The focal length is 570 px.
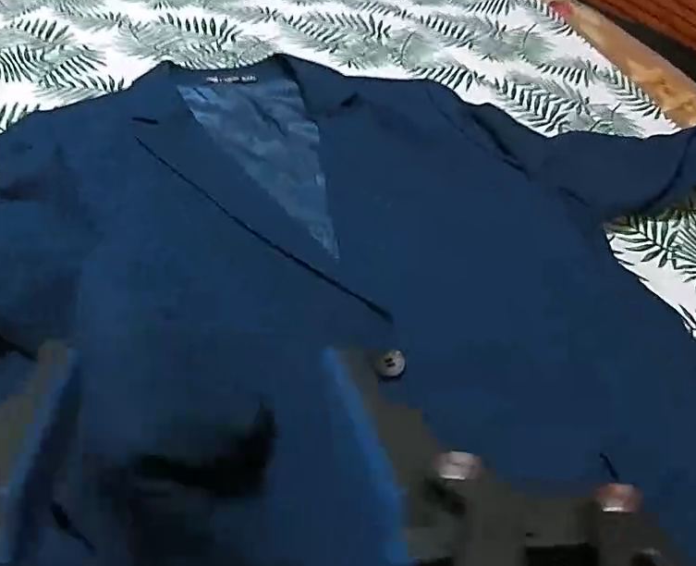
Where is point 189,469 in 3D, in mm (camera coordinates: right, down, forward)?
(-64, 81, 231)

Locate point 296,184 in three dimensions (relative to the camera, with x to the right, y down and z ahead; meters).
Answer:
(-0.038, -0.073, 0.422)

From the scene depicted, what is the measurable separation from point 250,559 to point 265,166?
0.297m

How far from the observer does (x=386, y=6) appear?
2.447ft

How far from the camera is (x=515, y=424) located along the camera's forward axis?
30.1cm

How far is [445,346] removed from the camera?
1.090ft

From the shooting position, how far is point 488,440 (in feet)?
0.950

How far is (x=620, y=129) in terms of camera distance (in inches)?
24.00

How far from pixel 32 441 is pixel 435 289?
1.009 feet

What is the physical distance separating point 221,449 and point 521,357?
0.189 m

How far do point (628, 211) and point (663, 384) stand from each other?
0.194m

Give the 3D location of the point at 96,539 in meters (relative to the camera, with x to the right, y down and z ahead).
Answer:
(-0.097, 0.111, 0.205)

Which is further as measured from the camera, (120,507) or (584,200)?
(584,200)

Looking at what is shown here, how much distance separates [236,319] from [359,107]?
0.276 metres

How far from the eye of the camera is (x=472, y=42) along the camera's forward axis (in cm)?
69.9

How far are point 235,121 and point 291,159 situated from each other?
69mm

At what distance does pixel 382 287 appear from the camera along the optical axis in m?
0.358

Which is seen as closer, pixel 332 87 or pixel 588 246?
pixel 588 246

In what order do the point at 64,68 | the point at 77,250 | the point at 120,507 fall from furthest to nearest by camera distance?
the point at 64,68 → the point at 77,250 → the point at 120,507

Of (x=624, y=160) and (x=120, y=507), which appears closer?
(x=120, y=507)

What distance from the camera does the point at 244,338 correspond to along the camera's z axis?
0.981ft

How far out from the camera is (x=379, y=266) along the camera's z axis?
0.371 metres

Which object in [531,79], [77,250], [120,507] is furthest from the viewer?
[531,79]
